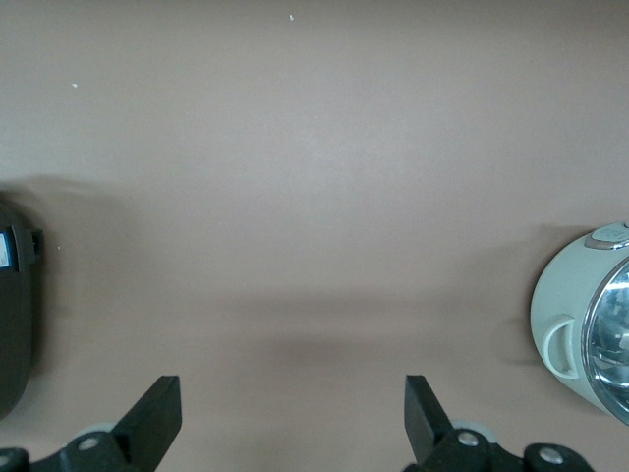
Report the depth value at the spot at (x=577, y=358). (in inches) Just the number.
17.2

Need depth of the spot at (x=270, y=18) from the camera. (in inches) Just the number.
21.5

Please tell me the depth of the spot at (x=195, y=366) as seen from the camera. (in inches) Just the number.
23.3

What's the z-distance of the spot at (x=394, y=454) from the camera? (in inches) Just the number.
23.1

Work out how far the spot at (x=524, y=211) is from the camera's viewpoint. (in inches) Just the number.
21.7

